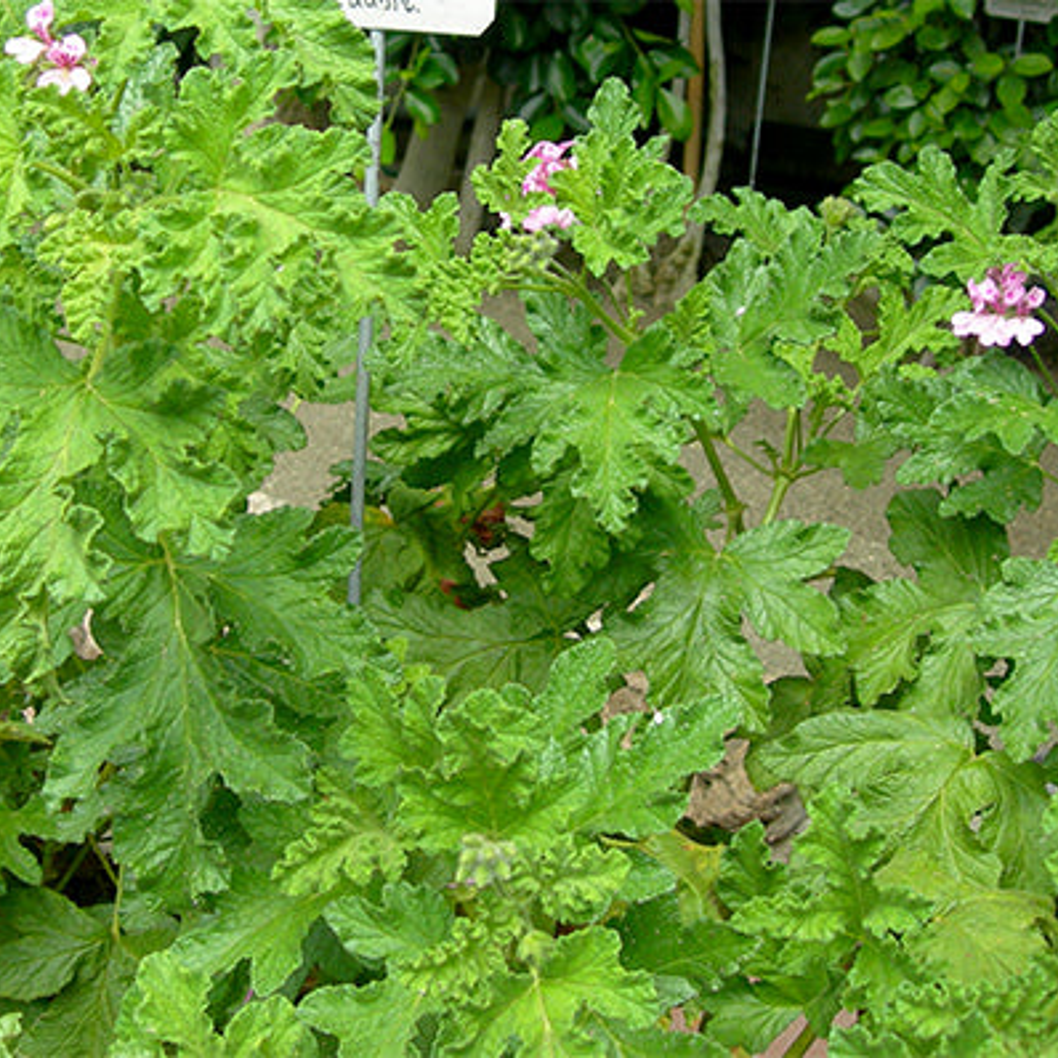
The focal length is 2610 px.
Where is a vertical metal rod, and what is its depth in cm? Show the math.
Position in the image: (362, 344)
Endpoints: (352, 604), (378, 30)
Size in pixels = √((378 − 352)² + (604 − 30)²) = 575 px
Real size ≈ 20.4 cm
Depth = focal length × real size / size in pixels = 2610 × 20.4 / 575 = 92.6 cm
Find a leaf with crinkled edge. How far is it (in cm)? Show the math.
Position in the image: (200, 689)
Endpoints: (118, 854), (293, 511)
Size in pixels = √((293 − 118)² + (854 − 511)²) = 385 px
Real size ≈ 11.7 cm
Depth = focal length × real size / size in pixels = 2610 × 11.7 / 385 = 79.3 cm
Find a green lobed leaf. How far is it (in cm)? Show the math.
Position in the image: (599, 410)
Endpoints: (530, 317), (671, 466)
Size in pixels = √((671 − 530)² + (466 − 317)²) = 205 px
Real size ≈ 6.7 cm
Depth = focal length × real size / size in pixels = 2610 × 6.7 / 205 = 85.3 cm
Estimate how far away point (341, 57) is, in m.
0.79
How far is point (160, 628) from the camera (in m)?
0.80
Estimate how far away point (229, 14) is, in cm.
77.1
